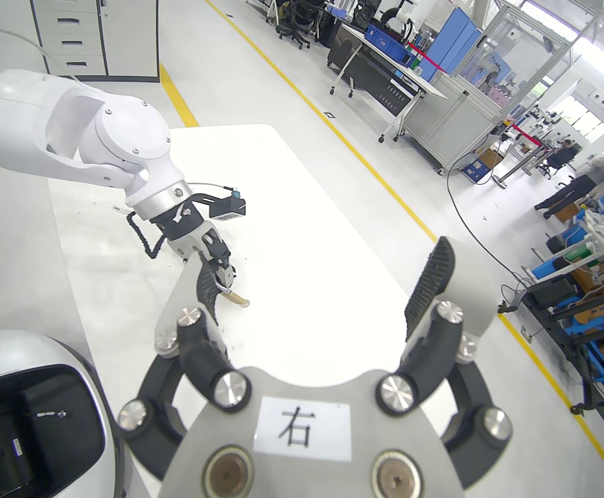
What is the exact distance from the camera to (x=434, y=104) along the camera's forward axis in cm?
280.1

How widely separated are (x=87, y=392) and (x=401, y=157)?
10.764ft

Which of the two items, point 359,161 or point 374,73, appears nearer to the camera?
point 359,161

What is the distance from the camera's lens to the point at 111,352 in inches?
12.64

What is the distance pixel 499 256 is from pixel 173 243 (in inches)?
121.82

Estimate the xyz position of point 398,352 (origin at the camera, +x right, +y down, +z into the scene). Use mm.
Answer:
(211, 254, 483)

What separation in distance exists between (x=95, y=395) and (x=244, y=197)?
74.0cm

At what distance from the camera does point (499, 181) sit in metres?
3.579

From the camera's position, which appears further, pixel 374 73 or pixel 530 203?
pixel 530 203

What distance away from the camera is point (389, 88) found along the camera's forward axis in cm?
284.0

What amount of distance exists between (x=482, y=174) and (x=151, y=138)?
409.5cm

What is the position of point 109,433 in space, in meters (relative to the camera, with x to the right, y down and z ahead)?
(-0.549, 0.558, 0.556)

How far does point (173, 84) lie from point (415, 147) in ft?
10.108

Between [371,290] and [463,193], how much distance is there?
3.123 meters

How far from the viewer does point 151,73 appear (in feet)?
6.584

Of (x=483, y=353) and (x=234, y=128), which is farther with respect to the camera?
(x=483, y=353)

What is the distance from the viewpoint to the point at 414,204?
2.325 m

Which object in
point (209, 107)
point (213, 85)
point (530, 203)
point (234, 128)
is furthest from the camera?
point (530, 203)

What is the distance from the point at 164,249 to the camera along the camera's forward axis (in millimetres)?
434

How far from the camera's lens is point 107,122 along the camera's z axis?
0.220 m

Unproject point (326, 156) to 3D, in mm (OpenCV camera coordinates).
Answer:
(242, -807, 2260)

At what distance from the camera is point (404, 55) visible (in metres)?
2.553

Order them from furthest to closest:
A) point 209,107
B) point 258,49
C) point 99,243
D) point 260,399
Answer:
1. point 258,49
2. point 209,107
3. point 99,243
4. point 260,399
